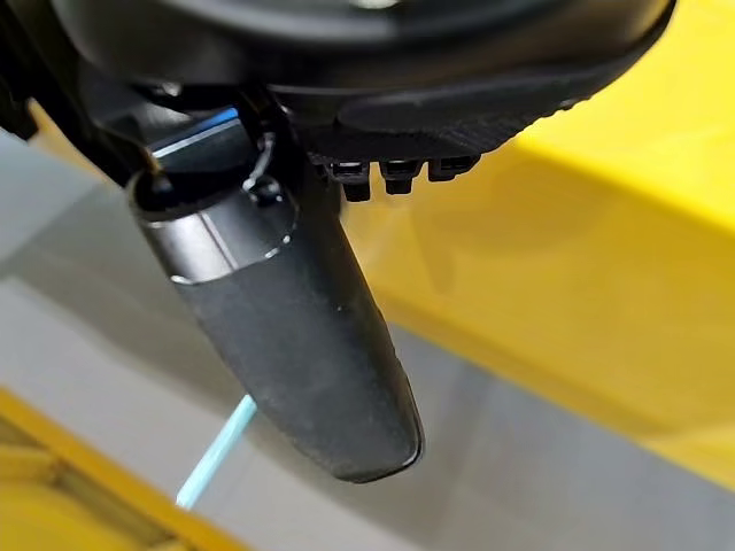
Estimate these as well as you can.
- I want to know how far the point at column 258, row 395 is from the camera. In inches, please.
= 3.0
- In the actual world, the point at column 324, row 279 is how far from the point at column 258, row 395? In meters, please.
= 0.032
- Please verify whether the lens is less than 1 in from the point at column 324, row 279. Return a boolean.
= false
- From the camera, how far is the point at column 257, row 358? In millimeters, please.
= 68
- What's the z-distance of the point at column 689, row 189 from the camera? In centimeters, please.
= 20.8
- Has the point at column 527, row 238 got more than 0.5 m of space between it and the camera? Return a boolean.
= false
